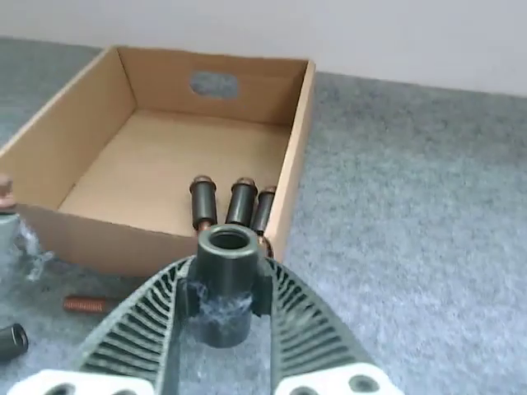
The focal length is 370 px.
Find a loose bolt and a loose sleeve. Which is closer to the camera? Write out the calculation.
Loose bolt: at (86, 305), depth ≈ 23.9 cm
Loose sleeve: at (12, 339), depth ≈ 21.3 cm
Compare the depths: 21.3 < 23.9
Closer: loose sleeve
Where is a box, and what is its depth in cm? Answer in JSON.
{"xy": [292, 157], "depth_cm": 23.1}
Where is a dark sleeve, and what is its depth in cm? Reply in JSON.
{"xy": [226, 272], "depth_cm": 10.5}
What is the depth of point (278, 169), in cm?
32.4
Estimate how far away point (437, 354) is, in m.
0.22
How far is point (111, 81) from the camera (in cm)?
34.6
